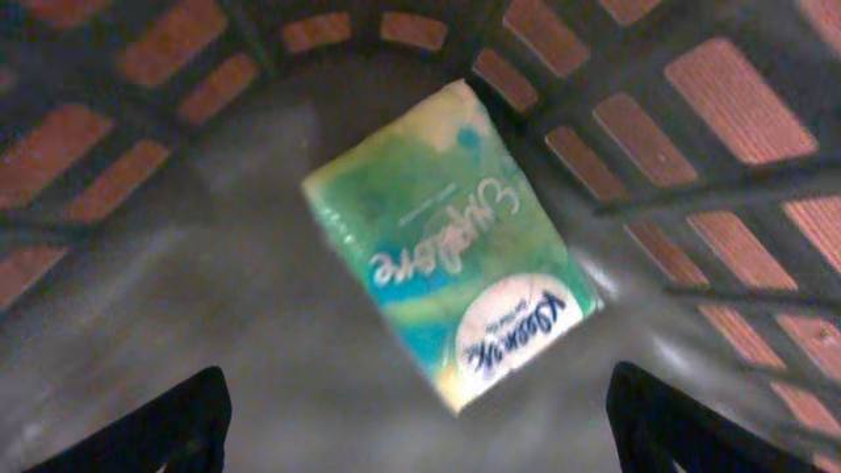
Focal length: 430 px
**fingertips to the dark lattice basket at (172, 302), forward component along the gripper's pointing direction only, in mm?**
34 mm

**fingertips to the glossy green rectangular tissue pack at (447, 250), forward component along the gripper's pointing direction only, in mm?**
24 mm

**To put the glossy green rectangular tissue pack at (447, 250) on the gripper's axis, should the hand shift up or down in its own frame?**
Up

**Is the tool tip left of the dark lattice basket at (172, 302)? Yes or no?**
No

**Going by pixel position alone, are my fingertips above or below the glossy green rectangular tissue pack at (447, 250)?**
Below

